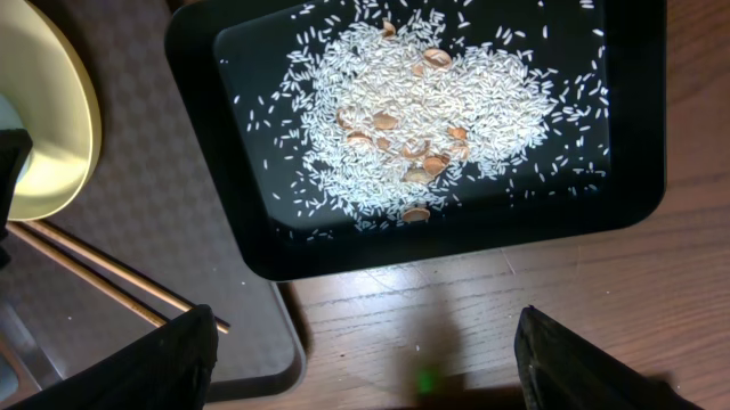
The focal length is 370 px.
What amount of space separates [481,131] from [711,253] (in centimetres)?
18.8

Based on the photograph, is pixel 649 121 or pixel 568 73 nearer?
pixel 649 121

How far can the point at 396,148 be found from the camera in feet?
0.834

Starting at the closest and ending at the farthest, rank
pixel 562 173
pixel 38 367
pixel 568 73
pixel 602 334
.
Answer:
pixel 568 73
pixel 562 173
pixel 602 334
pixel 38 367

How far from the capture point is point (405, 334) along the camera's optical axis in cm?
31.7

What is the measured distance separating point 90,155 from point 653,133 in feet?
1.256

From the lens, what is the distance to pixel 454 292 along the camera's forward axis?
297 mm

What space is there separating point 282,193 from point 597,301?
257 millimetres

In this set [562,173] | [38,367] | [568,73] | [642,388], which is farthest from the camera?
[38,367]

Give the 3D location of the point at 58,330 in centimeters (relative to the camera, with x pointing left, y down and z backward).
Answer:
(30.3, 12.8, -36.7)

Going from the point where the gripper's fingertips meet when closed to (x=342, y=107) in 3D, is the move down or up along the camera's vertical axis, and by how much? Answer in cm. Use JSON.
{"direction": "up", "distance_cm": 10.0}

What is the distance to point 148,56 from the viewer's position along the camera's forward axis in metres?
0.262

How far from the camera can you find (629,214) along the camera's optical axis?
0.735ft

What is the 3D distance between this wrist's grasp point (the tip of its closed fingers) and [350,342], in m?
0.249

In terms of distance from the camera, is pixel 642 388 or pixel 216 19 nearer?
pixel 642 388

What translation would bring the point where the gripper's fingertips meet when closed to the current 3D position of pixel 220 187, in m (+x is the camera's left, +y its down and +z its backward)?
(0.095, -0.046, -0.155)

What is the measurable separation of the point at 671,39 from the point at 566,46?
2.36 inches

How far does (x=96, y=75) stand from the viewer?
0.894 feet

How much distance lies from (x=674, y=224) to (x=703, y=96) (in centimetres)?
8.7

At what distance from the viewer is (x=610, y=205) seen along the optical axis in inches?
9.49

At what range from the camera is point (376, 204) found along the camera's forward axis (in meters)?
0.276

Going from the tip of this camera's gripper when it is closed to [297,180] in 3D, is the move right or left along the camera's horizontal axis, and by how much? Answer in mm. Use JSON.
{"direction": "left", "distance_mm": 48}

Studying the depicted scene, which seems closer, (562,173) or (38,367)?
(562,173)

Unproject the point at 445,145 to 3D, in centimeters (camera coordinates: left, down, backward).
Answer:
(-5.7, -3.9, -25.0)

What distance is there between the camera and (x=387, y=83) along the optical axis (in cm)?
24.3

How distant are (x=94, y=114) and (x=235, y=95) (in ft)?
0.362

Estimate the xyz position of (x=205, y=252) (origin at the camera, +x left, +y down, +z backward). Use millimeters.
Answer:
(132, 41, -312)
